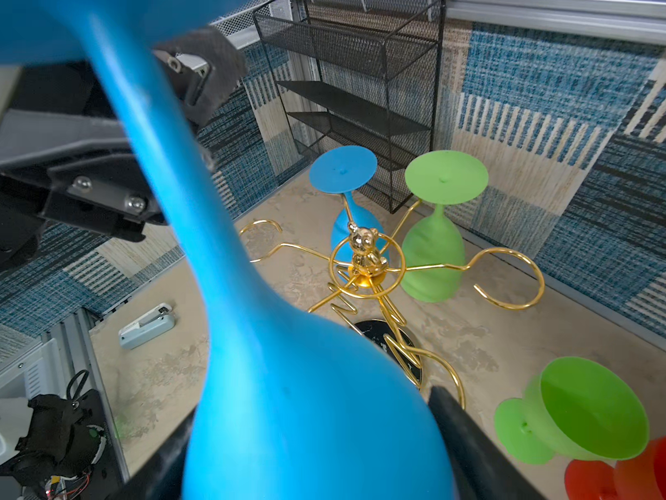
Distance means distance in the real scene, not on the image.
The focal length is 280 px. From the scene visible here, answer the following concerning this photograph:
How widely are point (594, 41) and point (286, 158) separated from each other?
0.686 meters

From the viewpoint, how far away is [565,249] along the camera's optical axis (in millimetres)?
505

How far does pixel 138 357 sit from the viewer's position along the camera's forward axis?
21.95 inches

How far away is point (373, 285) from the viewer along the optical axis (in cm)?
24.5

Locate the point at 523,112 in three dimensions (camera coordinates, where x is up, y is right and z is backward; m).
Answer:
(0.196, 0.289, -0.431)

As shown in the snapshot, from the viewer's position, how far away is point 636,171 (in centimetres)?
37.5

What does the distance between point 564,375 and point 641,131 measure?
0.294 m

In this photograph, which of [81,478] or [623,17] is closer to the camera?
[623,17]

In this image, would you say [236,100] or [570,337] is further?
[236,100]

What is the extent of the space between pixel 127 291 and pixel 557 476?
2.965ft

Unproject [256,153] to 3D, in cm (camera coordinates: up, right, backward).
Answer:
(25.0, -21.3, -77.3)

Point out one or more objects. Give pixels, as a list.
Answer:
- hanging blue glass (354,173)

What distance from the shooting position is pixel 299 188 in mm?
787

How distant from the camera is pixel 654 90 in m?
0.323

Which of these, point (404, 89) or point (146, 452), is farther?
point (404, 89)

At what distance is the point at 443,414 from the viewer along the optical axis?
7.8 centimetres

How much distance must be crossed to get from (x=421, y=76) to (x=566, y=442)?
0.530 m

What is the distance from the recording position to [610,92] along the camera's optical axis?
0.349 metres
